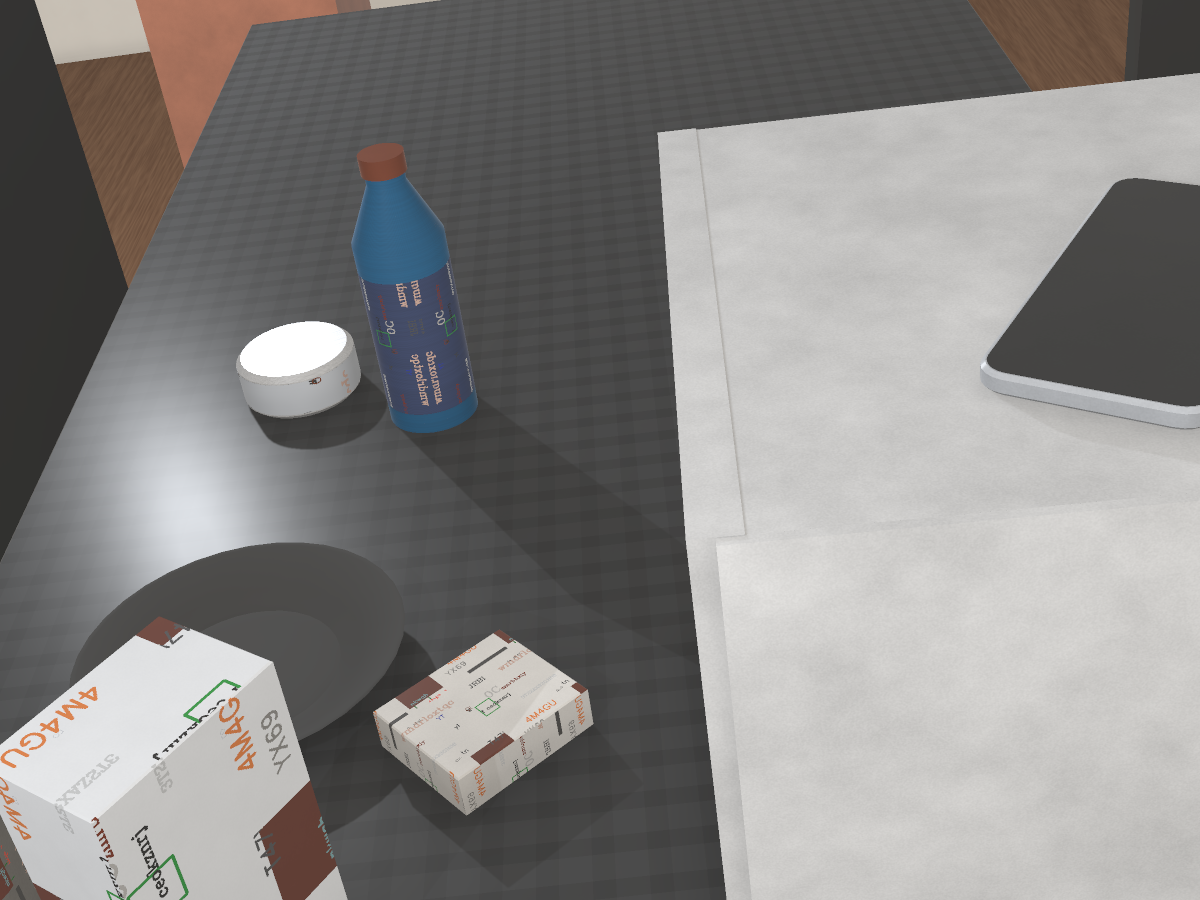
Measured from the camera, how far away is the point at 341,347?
1121 millimetres

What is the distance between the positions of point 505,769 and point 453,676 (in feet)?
0.214

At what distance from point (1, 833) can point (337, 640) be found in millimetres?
271

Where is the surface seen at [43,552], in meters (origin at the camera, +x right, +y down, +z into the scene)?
(-0.359, 0.066, 1.015)

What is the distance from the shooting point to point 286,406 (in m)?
1.106

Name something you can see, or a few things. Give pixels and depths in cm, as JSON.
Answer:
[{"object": "box", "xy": [483, 720], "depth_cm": 79.7}, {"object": "can", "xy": [298, 369], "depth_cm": 110.2}]

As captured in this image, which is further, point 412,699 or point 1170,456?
point 412,699

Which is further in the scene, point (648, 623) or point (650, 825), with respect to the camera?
point (648, 623)

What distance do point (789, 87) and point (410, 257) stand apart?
25.00 inches

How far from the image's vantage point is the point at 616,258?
4.137ft

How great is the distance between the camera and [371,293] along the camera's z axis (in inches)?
40.42

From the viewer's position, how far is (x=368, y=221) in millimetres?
1005

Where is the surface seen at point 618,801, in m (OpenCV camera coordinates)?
(0.009, 0.173, 0.775)

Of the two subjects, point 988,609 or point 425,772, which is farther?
point 425,772

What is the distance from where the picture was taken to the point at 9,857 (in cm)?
65.5

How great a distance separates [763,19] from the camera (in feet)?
5.523

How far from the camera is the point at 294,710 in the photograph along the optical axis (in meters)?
0.854

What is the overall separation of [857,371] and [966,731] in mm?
121
